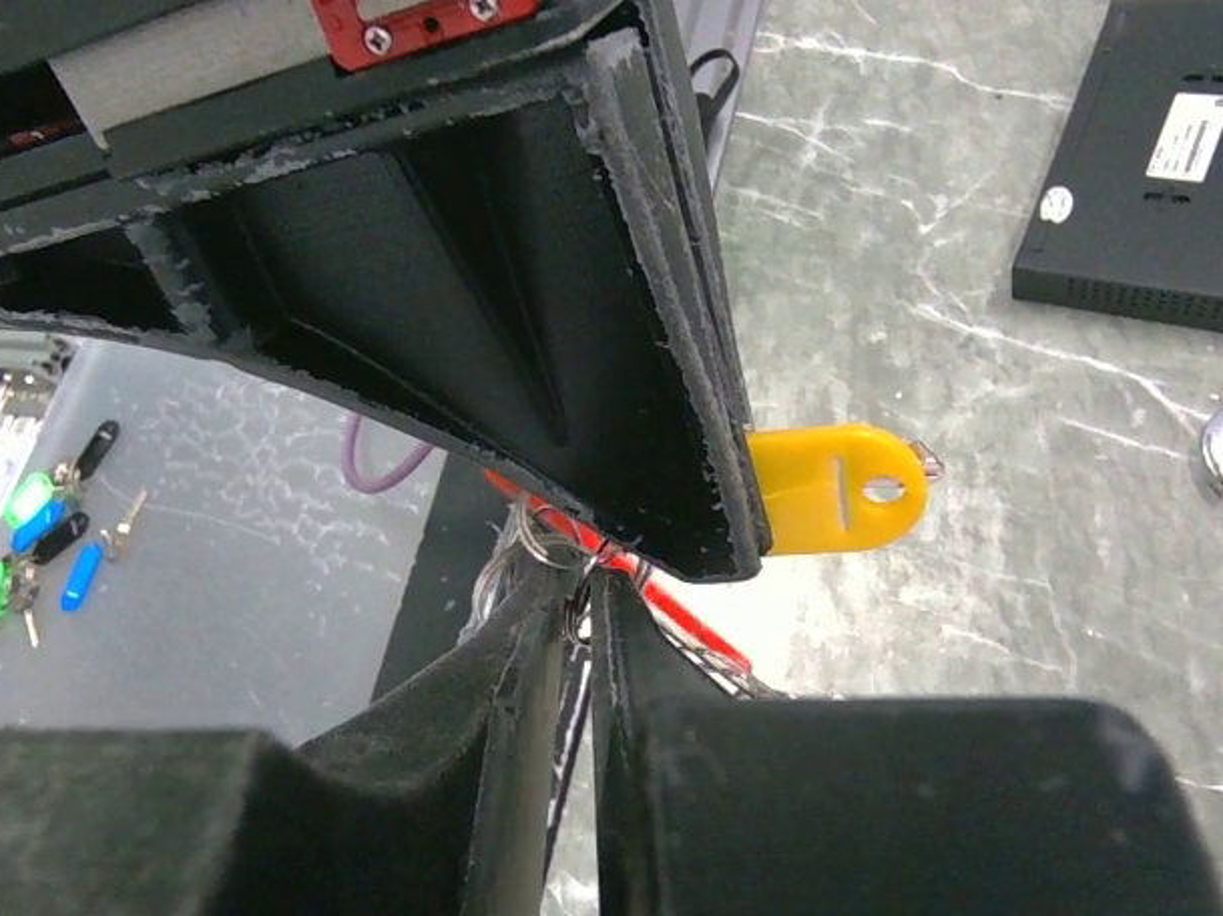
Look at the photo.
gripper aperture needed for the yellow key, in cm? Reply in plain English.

Somewhere near 2.4 cm.

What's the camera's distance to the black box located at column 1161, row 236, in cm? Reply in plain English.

It's 36.6 cm away.

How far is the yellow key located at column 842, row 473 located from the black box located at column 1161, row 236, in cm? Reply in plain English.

Close to 32.6 cm.

